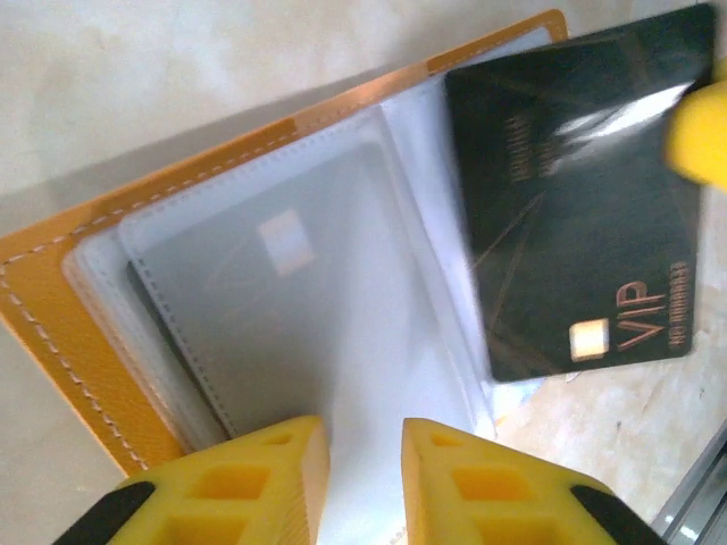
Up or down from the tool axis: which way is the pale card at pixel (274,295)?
up
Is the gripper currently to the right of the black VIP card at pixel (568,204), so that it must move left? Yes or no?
no
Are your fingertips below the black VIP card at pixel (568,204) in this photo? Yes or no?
yes
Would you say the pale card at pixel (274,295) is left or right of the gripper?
left
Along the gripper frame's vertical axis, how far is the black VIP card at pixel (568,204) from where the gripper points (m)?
0.042 m up
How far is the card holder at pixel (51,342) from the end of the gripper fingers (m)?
0.060 m
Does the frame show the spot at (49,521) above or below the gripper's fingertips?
below
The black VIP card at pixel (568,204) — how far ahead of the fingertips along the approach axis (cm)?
3.1 cm
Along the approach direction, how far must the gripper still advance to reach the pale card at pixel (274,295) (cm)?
0.9 cm
